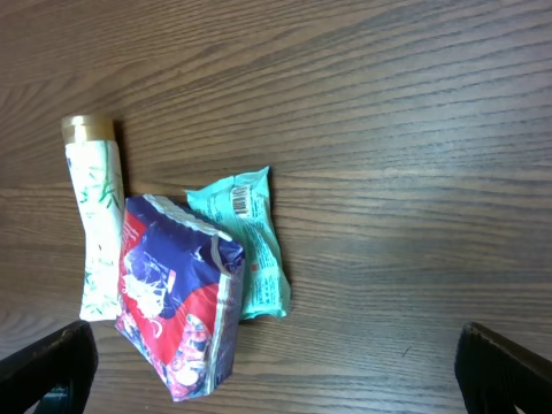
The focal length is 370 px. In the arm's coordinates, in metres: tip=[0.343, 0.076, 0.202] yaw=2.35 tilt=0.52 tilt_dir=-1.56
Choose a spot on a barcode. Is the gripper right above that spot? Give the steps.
Barcode: pixel (239, 191)
Going straight down, the gripper lands at: (379, 232)
Gap right in the image ≈ -0.111 m
Gap up in the image ≈ 0.031 m
Image right, in the arm's axes = (cos(yaw), sin(yaw)) = (cos(2.35), sin(2.35)) = (-0.703, 0.711)
Image up, in the arm's axes = (-sin(yaw), cos(yaw)) = (-0.711, -0.703)
Move = gap right * image right + gap up * image up = -0.111 * (-0.703, 0.711) + 0.031 * (-0.711, -0.703) = (0.056, -0.101) m
Goal = tip + move = (0.343, 0.076) + (0.056, -0.101) = (0.399, -0.025) m
Distance to move = sqrt(0.056^2 + (-0.101)^2) = 0.115 m
Lined up (within 0.02 m)? 0.115 >= 0.02, so no
